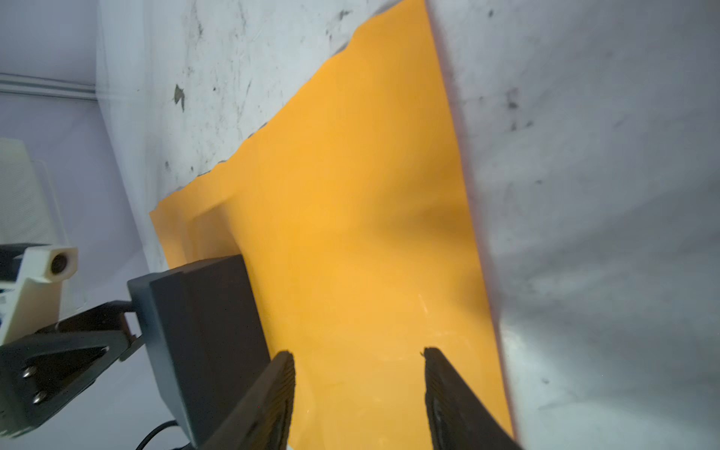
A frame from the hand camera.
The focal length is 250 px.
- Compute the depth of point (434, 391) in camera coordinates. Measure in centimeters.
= 8.2
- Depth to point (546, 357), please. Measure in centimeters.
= 9.5
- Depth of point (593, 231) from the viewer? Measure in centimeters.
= 8.0
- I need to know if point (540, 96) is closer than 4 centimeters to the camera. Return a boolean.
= false
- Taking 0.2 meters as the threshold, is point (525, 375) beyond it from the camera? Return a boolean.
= false
